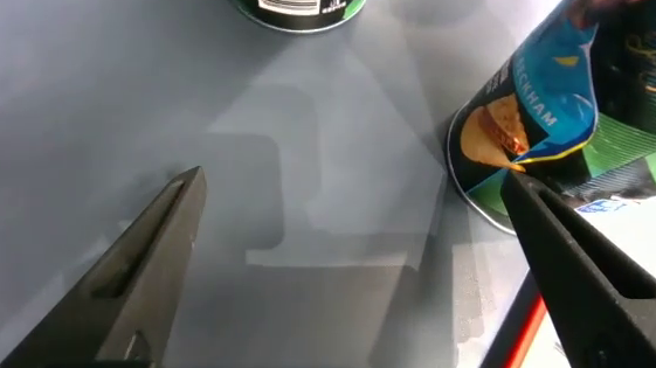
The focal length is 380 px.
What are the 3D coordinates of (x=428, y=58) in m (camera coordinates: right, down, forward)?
(0.043, -0.054, 0.168)

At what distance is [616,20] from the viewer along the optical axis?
78 mm

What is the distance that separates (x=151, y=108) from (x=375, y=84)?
90 millimetres

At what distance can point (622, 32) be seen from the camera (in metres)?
0.08

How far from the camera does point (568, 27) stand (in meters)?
0.09

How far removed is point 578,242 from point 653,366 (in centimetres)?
3.5

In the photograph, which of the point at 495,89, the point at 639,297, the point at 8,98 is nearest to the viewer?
the point at 639,297

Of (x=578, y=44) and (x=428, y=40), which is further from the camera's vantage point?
(x=428, y=40)

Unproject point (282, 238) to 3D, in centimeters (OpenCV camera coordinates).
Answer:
(-1.6, 2.0, 13.5)

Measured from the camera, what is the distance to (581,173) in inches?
3.93

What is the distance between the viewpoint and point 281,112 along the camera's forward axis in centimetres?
15.3

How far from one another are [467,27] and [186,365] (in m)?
0.18

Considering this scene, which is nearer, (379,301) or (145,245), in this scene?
(145,245)

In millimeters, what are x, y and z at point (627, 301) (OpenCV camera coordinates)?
(63, 25, 79)

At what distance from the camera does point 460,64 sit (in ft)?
0.55

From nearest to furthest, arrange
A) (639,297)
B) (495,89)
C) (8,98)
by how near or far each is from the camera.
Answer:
(639,297) → (495,89) → (8,98)

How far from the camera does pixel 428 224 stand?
0.463 ft

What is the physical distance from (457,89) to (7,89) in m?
0.18

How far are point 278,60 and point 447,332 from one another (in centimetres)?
12.3

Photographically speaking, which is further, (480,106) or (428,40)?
(428,40)

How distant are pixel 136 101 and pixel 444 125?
0.402ft

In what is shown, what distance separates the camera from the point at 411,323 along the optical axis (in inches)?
5.04

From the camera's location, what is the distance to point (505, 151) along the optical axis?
117 mm
